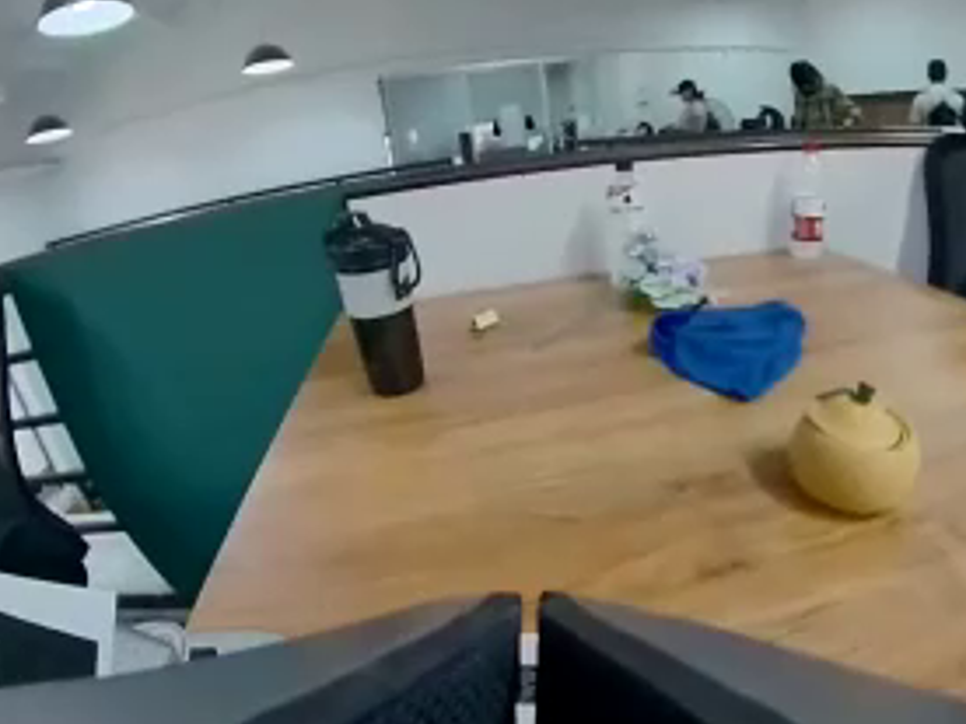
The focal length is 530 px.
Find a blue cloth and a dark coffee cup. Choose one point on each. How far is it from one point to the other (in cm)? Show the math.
Blue cloth: at (733, 348), depth ≈ 59.2 cm
Dark coffee cup: at (372, 306), depth ≈ 56.0 cm
Gap in the image plane ≈ 40.8 cm
Depth gap = 59.2 - 56.0 = 3.2 cm
Distance = √(gap in the image plane² + depth gap²) = √(40.8² + 3.2²) = 40.9 cm
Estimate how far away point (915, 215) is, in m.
1.01
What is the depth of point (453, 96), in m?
5.54
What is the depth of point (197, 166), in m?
5.28
